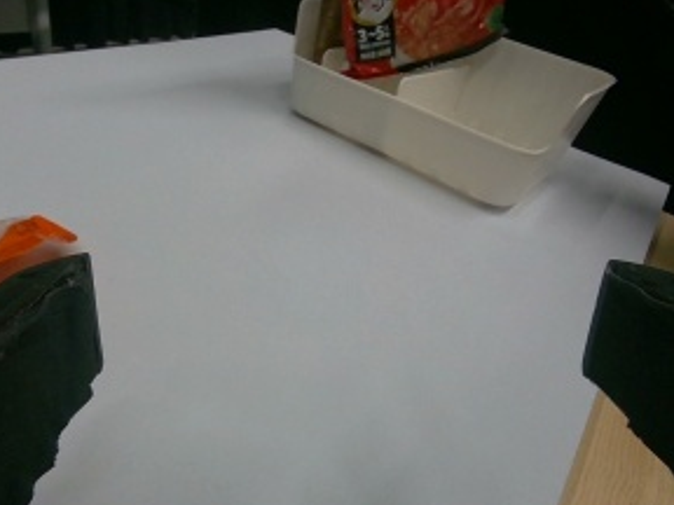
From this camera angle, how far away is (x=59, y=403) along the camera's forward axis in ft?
0.24

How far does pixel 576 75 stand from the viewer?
0.43 metres

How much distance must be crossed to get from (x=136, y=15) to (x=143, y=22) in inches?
1.87

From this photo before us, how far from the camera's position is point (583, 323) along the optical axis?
0.30m

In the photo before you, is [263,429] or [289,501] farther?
[263,429]

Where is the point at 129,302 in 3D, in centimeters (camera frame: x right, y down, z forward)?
(-9.5, 2.3, 22.4)

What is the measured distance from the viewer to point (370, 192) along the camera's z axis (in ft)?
1.20

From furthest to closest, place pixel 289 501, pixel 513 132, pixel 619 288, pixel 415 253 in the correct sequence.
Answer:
pixel 513 132
pixel 415 253
pixel 289 501
pixel 619 288

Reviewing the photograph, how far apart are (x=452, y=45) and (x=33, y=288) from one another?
0.42 meters

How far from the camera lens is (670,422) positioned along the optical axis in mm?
77

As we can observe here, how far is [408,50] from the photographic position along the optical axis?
416 millimetres

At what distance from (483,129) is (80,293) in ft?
1.53

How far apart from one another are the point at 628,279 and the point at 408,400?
147 mm

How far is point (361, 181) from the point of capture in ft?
1.24

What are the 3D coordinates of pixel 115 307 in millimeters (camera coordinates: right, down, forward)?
(-99, 25, 219)

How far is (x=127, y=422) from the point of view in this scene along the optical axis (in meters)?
0.18

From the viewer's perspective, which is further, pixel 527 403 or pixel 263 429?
pixel 527 403

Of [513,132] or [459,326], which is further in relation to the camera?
[513,132]

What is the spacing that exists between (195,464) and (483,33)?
400 mm

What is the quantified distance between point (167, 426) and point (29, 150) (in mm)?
222

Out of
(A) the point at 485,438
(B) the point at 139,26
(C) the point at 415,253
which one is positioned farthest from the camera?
(B) the point at 139,26

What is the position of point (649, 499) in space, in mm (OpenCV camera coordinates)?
(137, 109, 233)

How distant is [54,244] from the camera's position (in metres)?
0.22
